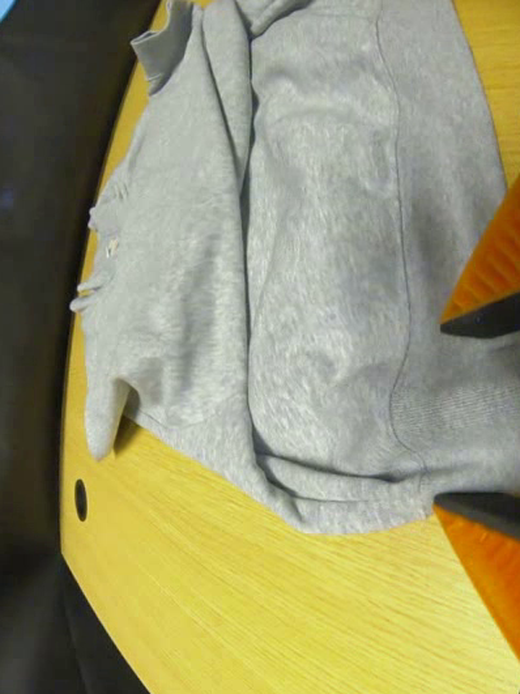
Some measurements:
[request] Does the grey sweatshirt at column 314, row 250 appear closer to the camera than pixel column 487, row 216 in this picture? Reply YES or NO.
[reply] NO
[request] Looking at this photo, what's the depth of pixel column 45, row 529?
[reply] approx. 48.8 cm
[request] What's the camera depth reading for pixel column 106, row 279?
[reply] approx. 39.8 cm
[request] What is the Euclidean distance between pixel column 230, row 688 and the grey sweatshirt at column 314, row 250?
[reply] approx. 26.2 cm
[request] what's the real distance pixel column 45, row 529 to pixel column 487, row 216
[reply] approx. 65.2 cm
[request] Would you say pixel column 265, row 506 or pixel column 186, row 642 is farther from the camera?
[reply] pixel column 186, row 642
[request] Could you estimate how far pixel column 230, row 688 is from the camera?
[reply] approx. 20.0 cm
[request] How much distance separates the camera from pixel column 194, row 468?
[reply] approx. 25.4 cm
